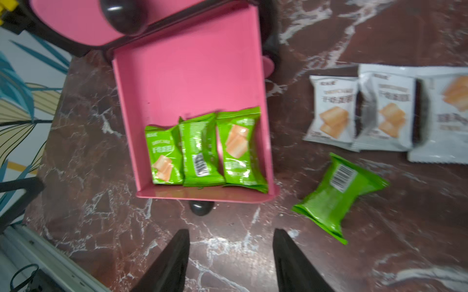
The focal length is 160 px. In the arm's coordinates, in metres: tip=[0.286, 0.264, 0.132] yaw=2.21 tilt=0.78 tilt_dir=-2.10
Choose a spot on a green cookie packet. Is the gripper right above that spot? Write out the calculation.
Green cookie packet: at (348, 181)
Spot straight below the gripper: (265, 211)
Gap right in the image ~ 0.084 m
Gap up in the image ~ 0.033 m
Image right, in the arm's axes = (cos(yaw), sin(yaw)) = (cos(2.21), sin(2.21)) = (-0.597, 0.803)
Image up, in the arm's axes = (-sin(yaw), cos(yaw)) = (-0.803, -0.597)
Move = gap right * image right + gap up * image up = 0.084 * (-0.597, 0.803) + 0.033 * (-0.803, -0.597) = (-0.077, 0.048) m
New position = tip + move = (0.286, 0.264) + (-0.077, 0.048) = (0.209, 0.312) m
Length of the move = sqrt((-0.077)**2 + 0.048**2) = 0.091 m
Lined up (within 0.02 m)? 0.091 >= 0.02, so no
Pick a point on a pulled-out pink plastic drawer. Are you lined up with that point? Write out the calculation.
Pulled-out pink plastic drawer: at (189, 72)
Spot straight below the gripper: (265, 211)
Gap right in the image ~ -0.071 m
Gap up in the image ~ 0.150 m
Image right, in the arm's axes = (cos(yaw), sin(yaw)) = (cos(2.21), sin(2.21)) = (-0.597, 0.803)
Image up, in the arm's axes = (-sin(yaw), cos(yaw)) = (-0.803, -0.597)
Move = gap right * image right + gap up * image up = -0.071 * (-0.597, 0.803) + 0.150 * (-0.803, -0.597) = (-0.078, -0.147) m
New position = tip + move = (0.286, 0.264) + (-0.078, -0.147) = (0.208, 0.117) m
Length of the move = sqrt((-0.078)**2 + (-0.147)**2) = 0.166 m
Lined up (within 0.02 m)? 0.166 >= 0.02, so no
